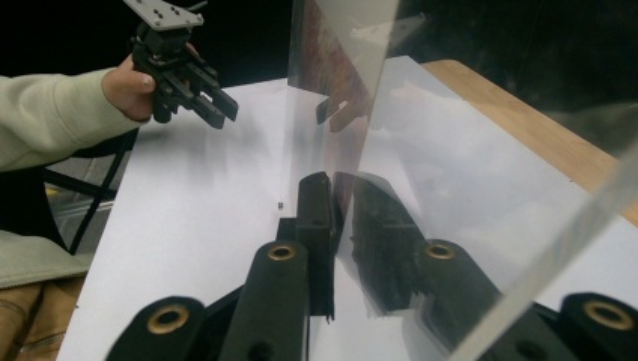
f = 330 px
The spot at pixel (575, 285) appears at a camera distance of 10 in.
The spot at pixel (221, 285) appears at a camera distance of 11 in.
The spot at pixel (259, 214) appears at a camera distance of 14 in.
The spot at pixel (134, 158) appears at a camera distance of 17 in.
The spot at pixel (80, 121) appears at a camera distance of 16 in.
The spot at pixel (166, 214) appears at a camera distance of 14 in.
